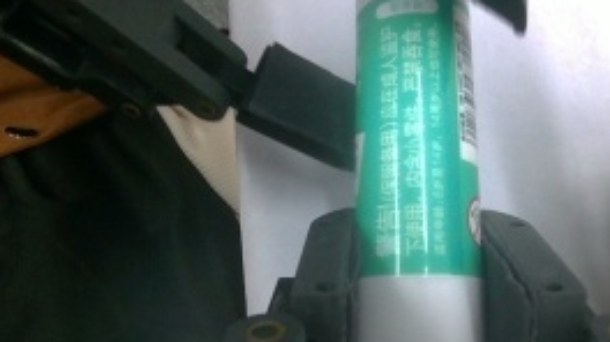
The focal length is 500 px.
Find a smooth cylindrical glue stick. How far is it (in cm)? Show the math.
Location: (421, 338)
Opposite edges: (358, 186), (476, 185)
Size in the image = sqrt((476 - 358)^2 + (186 - 185)^2) = 118 px
Physical size ≈ 2.0 cm
Depth = focal length * physical size / size in the image = 500 * 2.0 / 118 = 8.5 cm
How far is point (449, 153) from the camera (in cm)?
8.2
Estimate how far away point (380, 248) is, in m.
0.081
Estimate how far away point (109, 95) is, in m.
0.127
